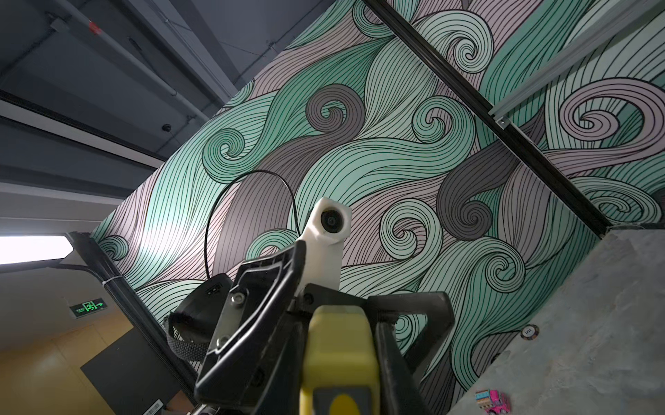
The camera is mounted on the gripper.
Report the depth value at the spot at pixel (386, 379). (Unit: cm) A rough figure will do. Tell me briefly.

From where the picture was taken, the spot at pixel (386, 379) is about 7 cm away.

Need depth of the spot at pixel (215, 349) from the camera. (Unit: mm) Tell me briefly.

The spot at pixel (215, 349) appears at a camera distance of 124 mm.

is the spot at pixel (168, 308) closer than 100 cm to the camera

Yes.

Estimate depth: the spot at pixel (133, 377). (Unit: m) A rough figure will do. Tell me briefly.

From the lens, the spot at pixel (133, 377) is about 0.66 m away.

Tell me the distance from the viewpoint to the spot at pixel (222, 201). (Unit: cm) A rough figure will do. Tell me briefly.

From the lens, the spot at pixel (222, 201) is about 65 cm away.

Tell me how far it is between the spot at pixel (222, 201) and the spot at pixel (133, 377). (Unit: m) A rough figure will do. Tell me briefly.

The distance from the spot at pixel (222, 201) to the spot at pixel (133, 377) is 0.54 m.

